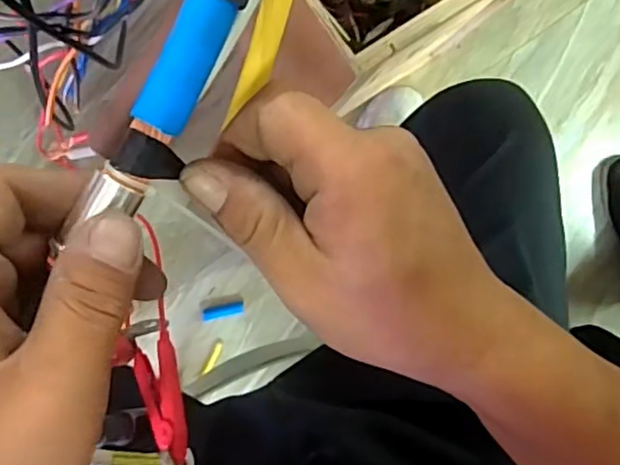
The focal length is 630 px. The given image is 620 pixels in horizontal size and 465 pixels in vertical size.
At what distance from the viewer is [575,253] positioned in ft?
3.484

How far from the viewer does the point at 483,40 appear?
103.1 centimetres

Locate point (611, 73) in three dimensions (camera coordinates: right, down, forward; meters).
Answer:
(0.514, -0.271, 1.065)

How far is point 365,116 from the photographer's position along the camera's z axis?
100.6cm

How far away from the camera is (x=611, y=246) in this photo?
104.6 centimetres

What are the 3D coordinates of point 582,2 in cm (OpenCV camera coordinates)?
(45.9, -38.9, 105.4)

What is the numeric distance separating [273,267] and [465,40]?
3.050 ft

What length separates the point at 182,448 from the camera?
1.248ft

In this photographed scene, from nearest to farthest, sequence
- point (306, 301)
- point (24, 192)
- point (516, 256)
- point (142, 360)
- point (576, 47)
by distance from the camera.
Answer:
1. point (24, 192)
2. point (306, 301)
3. point (142, 360)
4. point (516, 256)
5. point (576, 47)

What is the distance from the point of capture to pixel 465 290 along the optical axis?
20.7 centimetres

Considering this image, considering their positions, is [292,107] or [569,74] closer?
[292,107]

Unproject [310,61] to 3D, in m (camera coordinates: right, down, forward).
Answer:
(0.001, -0.175, 0.639)

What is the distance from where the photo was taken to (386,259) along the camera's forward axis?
0.629 feet

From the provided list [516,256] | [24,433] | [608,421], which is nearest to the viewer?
[24,433]

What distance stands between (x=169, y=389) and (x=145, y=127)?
24.5cm

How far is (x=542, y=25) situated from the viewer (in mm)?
1046

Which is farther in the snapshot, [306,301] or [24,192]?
[306,301]

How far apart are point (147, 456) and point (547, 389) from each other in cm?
23.5

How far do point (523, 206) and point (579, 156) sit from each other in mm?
668

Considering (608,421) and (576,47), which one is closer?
(608,421)

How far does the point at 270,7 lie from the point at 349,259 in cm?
8.6

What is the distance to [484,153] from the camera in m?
0.469

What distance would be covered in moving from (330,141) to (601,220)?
0.982 metres
